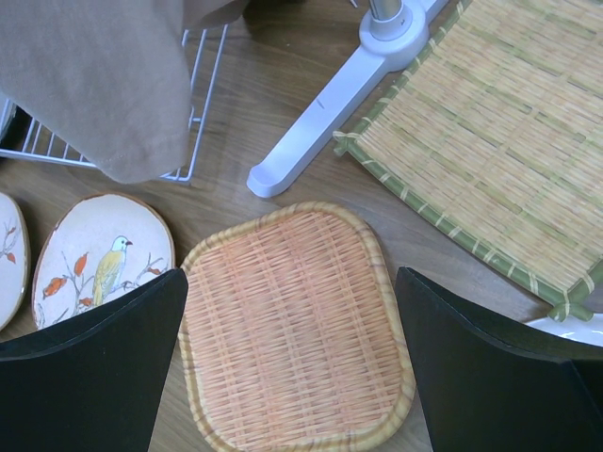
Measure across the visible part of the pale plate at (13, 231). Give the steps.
Actual size ≈ 13.5 cm
Edges: (15, 202), (15, 314)
Size in the image = 314 − 202 = 112 px
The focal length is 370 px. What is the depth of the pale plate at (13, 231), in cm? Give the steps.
Distance from the camera = focal length × actual size / size in the image = 370 × 13.5 / 112 = 44.6 cm
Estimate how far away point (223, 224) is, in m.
0.370
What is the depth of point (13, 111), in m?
0.498
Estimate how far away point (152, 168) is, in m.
0.243
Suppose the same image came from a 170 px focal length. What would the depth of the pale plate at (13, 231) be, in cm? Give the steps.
Distance from the camera = focal length × actual size / size in the image = 170 × 13.5 / 112 = 20.5 cm
